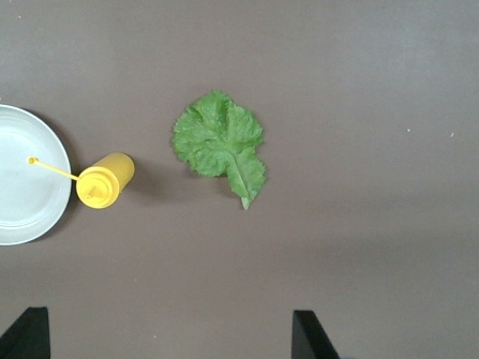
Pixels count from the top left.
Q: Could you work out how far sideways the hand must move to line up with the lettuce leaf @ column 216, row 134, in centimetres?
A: right by 4 centimetres
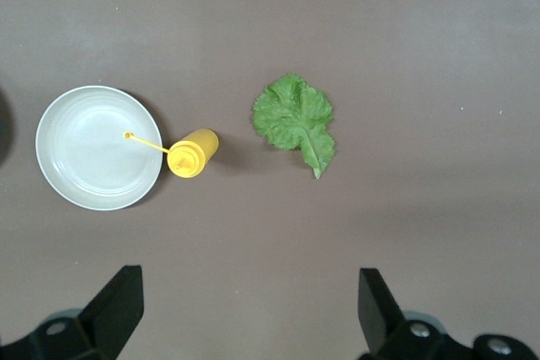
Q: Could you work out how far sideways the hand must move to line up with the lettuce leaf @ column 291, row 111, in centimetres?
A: right by 4 centimetres
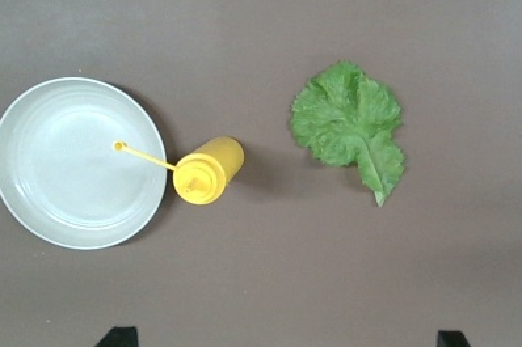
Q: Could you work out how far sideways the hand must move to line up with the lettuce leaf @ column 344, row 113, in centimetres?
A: right by 4 centimetres
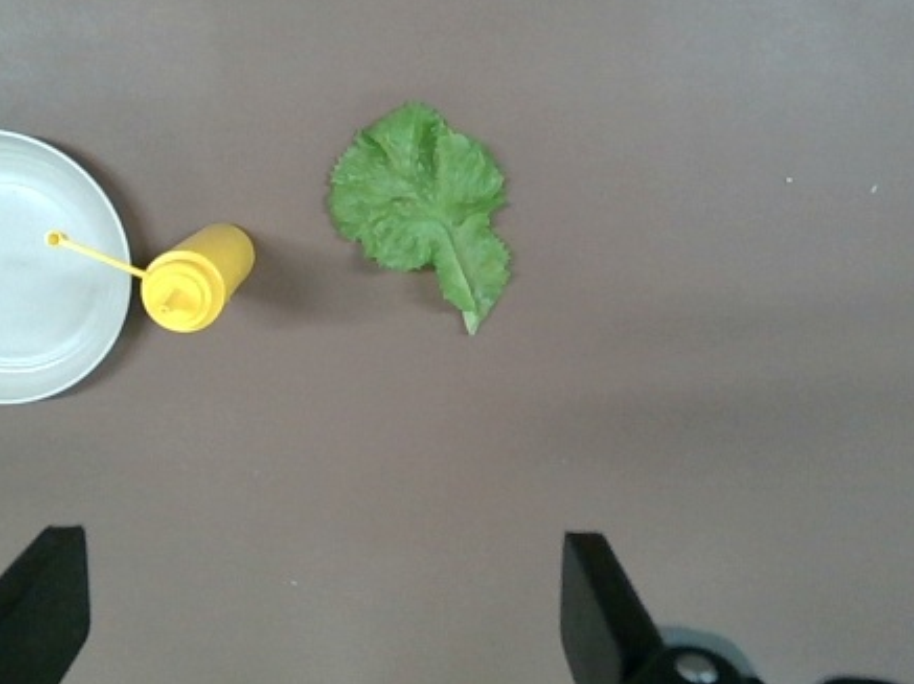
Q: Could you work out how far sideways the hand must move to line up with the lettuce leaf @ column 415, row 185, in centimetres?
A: right by 4 centimetres
